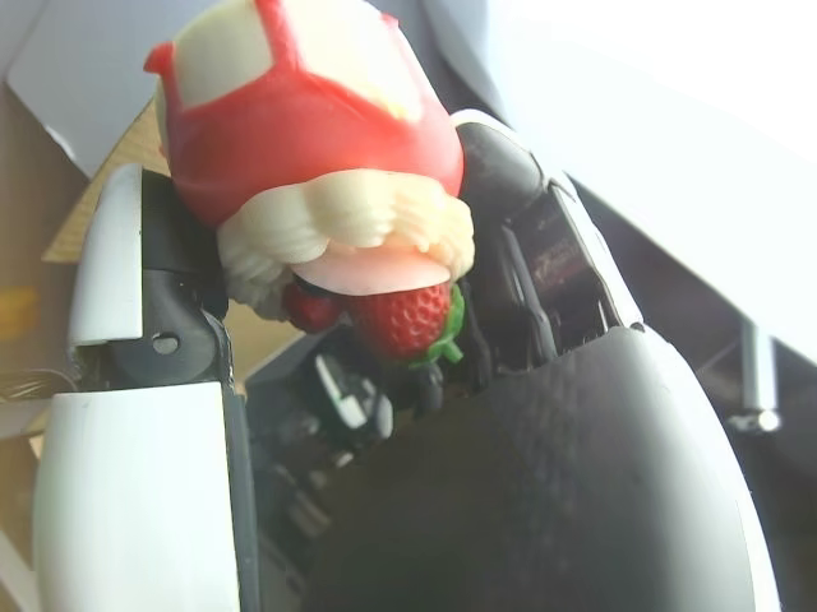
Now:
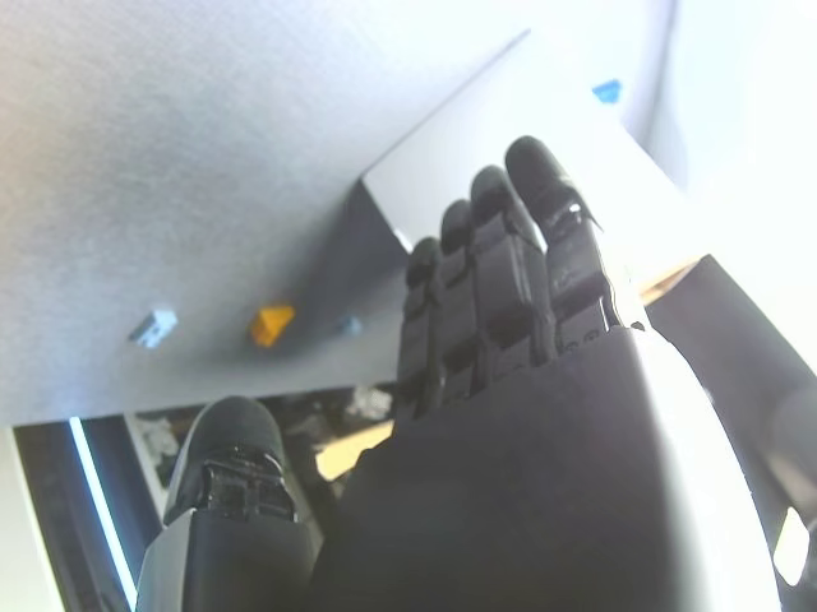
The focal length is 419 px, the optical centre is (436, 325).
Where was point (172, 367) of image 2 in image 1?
out of view
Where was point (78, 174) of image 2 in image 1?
out of view
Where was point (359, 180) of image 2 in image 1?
[4, 82]
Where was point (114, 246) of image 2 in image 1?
out of view
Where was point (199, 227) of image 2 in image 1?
out of view
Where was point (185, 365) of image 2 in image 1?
out of view
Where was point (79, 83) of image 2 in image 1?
out of view
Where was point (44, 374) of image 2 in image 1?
out of view
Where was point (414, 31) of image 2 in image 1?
out of view
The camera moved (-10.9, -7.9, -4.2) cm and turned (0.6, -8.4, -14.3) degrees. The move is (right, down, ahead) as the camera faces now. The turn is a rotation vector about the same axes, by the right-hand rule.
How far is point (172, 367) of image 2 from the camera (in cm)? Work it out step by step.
Match in image 1: out of view, so can't triangulate
Depth by eye ~ 38.7 cm
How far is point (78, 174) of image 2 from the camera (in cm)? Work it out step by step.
Match in image 1: out of view, so can't triangulate
Depth by eye ~ 19.1 cm
